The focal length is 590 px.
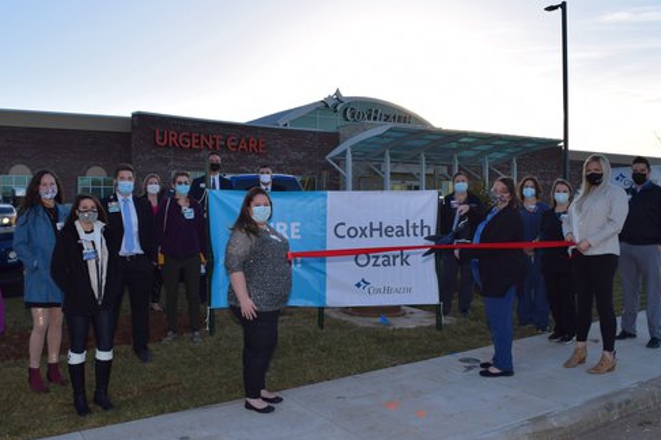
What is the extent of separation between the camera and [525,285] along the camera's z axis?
8.24 m

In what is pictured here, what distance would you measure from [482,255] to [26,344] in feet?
17.7

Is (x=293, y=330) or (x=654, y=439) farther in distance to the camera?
(x=293, y=330)

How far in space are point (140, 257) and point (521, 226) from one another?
3.92 meters

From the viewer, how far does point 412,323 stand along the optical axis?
27.4 feet

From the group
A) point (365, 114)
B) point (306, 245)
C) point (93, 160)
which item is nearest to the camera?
point (306, 245)

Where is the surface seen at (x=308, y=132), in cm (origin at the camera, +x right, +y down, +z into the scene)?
(-118, -455, 3064)

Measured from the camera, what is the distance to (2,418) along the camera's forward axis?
462cm

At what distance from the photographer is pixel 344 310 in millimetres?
9219

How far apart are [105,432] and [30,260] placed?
1.83 m

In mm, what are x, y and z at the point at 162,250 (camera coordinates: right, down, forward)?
(-1989, 362, 6892)

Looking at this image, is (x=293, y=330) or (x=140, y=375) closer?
(x=140, y=375)

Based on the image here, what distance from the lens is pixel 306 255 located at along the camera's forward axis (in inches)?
264

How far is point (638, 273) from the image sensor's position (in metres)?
7.35

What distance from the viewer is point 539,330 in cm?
808

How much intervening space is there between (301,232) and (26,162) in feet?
66.2

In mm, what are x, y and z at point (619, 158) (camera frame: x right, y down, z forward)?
(24116, -5168, 50737)

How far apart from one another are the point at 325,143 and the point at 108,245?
26.7 m

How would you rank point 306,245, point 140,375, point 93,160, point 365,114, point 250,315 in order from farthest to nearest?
point 365,114 > point 93,160 > point 306,245 > point 140,375 > point 250,315

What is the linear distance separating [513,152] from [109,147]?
1943 centimetres

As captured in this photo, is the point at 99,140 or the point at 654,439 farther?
the point at 99,140

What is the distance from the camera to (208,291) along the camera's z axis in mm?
7258

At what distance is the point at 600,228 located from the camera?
238 inches
